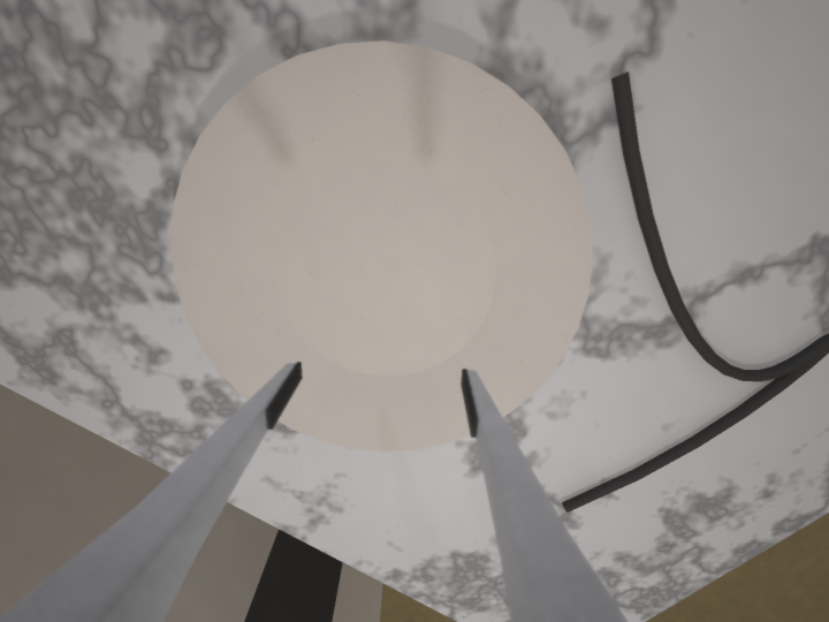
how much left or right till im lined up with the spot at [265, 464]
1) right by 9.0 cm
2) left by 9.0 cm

2

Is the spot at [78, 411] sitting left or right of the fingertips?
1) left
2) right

1

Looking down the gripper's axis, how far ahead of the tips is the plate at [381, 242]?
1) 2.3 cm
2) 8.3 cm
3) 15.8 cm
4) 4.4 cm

2

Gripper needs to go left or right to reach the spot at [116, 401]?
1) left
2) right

1

